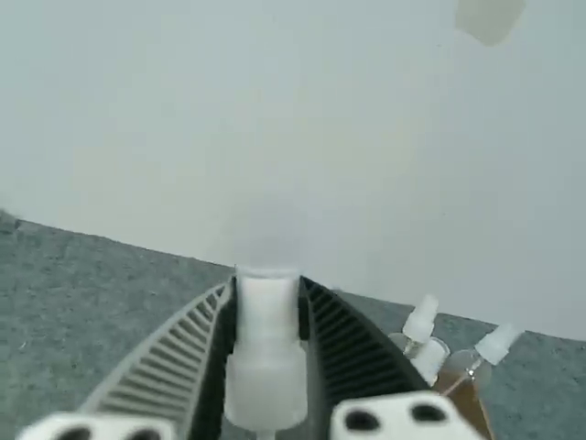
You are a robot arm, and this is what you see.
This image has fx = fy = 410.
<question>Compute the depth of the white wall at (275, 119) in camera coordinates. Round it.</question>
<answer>41 centimeters.</answer>
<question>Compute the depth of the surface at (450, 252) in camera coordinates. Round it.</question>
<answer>50 centimeters.</answer>
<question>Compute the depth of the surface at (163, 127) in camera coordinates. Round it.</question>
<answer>43 centimeters.</answer>
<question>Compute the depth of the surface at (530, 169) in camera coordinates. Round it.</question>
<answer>43 centimeters.</answer>
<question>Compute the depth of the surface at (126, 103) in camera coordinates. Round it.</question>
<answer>41 centimeters.</answer>
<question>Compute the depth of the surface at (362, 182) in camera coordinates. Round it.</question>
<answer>45 centimeters.</answer>
